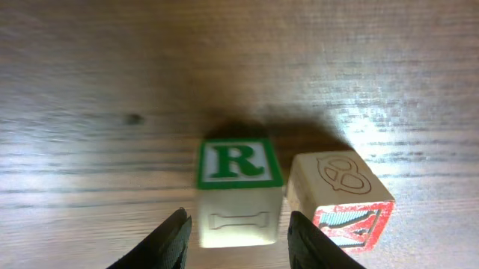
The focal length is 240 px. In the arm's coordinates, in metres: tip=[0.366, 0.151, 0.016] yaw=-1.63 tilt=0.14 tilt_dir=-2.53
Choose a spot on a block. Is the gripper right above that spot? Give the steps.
Block: pixel (240, 178)
Spot straight below the gripper: (236, 222)
Offset right in the image ≈ 0.000 m
Offset up in the image ≈ 0.026 m
Image right, in the arm's axes = (cos(yaw), sin(yaw)) = (cos(-1.63), sin(-1.63)) = (-0.059, -0.998)
Image up, in the arm's axes = (-sin(yaw), cos(yaw)) = (0.998, -0.059)
Move = offset right × image right + offset up × image up = 0.000 × (-0.059, -0.998) + 0.026 × (0.998, -0.059) = (0.026, -0.002) m
Target = tip + move = (0.366, 0.151) + (0.026, -0.002) = (0.392, 0.149) m
Distance to move = √(0.026² + (-0.002)²) = 0.026 m
Lined up (within 0.02 m)? 0.026 ≥ 0.02, so no
